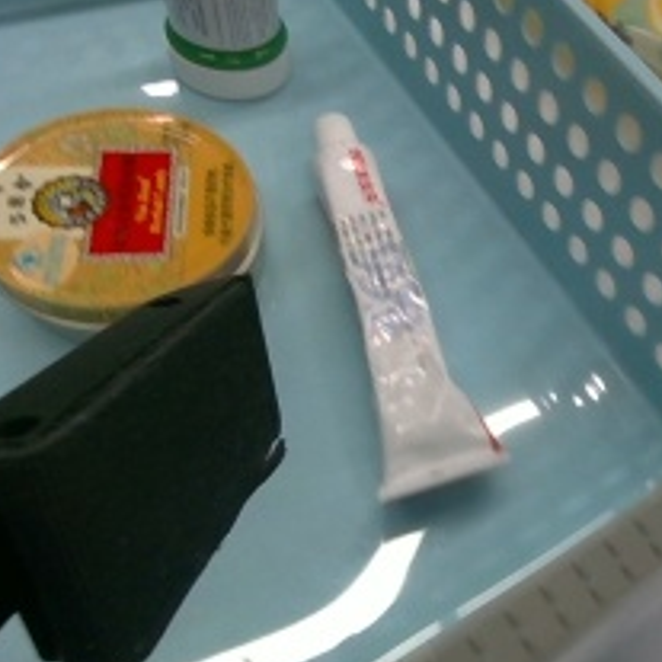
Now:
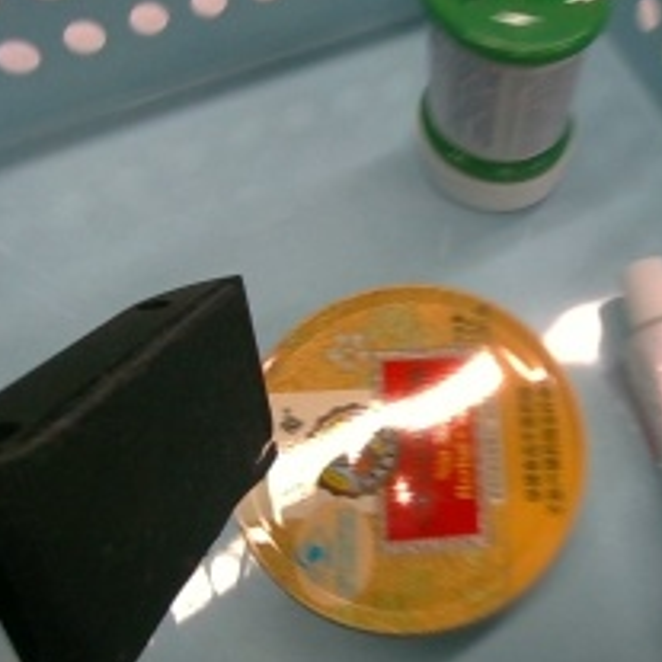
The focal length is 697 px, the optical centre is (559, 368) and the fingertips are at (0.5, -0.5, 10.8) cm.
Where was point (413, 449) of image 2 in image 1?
[118, 202]
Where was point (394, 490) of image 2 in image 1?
[99, 225]
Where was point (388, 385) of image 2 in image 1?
[105, 165]
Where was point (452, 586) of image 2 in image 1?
[136, 282]
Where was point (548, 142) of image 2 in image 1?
[260, 35]
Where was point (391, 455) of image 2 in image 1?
[101, 206]
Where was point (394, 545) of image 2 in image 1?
[94, 256]
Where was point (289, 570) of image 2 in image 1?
[6, 268]
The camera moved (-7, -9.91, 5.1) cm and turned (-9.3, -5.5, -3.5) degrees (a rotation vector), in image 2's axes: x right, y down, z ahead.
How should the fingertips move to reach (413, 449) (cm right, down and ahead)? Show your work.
Match in image 1: (118, 202)
Lens distortion: small
With the camera's turn undone = (118, 202) rotated by (9.3, 5.5, 3.5) degrees = (200, 64)
Parallax in y = 64 − 449 = -385 px
Pixels from centre = 64 − 368 = -304 px
Depth = (focal length × move down − pixels from centre × move ahead) ÷ parallax = (697 × (-9.91) − (-304) × 5.1) ÷ (-385) = (-6907.27 − (-1550.4)) ÷ (-385) = -5356.87 ÷ (-385) = 13.9 cm
Right of the camera = (x − centre x) × depth ÷ focal length = (413 − 559) × 13.9 ÷ 697 = -2.9 cm
Down from the camera = (y − centre y) × depth ÷ focal length = (449 − 368) × 13.9 ÷ 697 = 1.6 cm
From the fingertips = (right, down, depth) − fingertips = (-2.9, 1.6, 13.9) − (0.5, -0.5, 10.8) = (-3.4, 2.1, 3.1) cm
Between the fingers? no
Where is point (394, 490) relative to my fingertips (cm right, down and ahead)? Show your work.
Match in image 1: (99, 225)
Lens distortion: small
With the camera's turn undone = (99, 225) rotated by (9.3, 5.5, 3.5) degrees = (183, 88)
Parallax in y = 88 − 490 = -402 px
Pixels from centre = 88 − 368 = -280 px
Depth = (focal length × move down − pixels from centre × move ahead) ÷ parallax = (697 × (-9.91) − (-280) × 5.1) ÷ (-402) = (-6907.27 − (-1428)) ÷ (-402) = -5479.27 ÷ (-402) = 13.6 cm
Right of the camera = (x − centre x) × depth ÷ focal length = (394 − 559) × 13.6 ÷ 697 = -3.2 cm
Down from the camera = (y − centre y) × depth ÷ focal length = (490 − 368) × 13.6 ÷ 697 = 2.4 cm
From the fingertips = (right, down, depth) − fingertips = (-3.2, 2.4, 13.6) − (0.5, -0.5, 10.8) = (-3.7, 2.9, 2.8) cm
Between the fingers? no
